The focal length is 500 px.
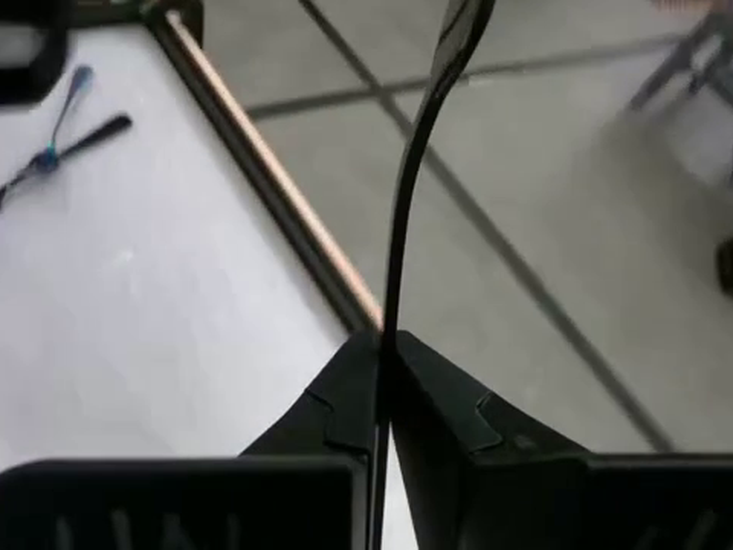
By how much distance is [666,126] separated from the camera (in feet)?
8.342

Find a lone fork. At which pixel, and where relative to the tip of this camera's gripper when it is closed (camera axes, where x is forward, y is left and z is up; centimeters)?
[12, 176], offset (29.5, 30.5, 10.1)

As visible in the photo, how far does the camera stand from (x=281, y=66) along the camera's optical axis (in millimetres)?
1926

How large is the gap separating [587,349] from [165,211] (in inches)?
59.06

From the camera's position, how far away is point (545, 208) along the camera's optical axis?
76.33 inches

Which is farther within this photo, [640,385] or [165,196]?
[640,385]

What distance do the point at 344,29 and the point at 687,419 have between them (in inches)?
78.40

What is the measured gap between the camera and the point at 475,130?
6.830 feet

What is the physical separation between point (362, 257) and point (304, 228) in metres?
1.082

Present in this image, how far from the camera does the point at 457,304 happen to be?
61.00 inches

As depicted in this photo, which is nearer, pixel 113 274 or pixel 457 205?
pixel 113 274

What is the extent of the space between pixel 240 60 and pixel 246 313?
68.62 inches

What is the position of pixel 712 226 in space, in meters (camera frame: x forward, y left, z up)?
(2.182, -1.480, 0.206)

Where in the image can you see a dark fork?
(406, 170)

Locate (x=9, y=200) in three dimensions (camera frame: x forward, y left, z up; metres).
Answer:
(0.393, 0.294, 0.061)

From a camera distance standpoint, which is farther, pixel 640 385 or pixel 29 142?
pixel 640 385

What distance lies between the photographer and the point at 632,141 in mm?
2380

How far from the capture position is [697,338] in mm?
1794

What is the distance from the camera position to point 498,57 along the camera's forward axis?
2449 mm
